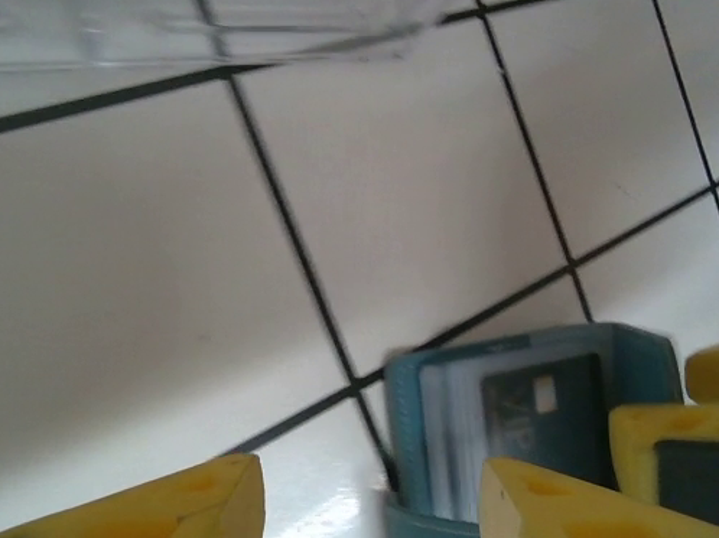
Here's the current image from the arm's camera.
Q1. Give me the side offset to the card at <540, 404>, measured from the fingertips.
A1. right: 58 millimetres

Q2. What's the camera depth reading for the card at <540, 404>?
A2. about 192 millimetres

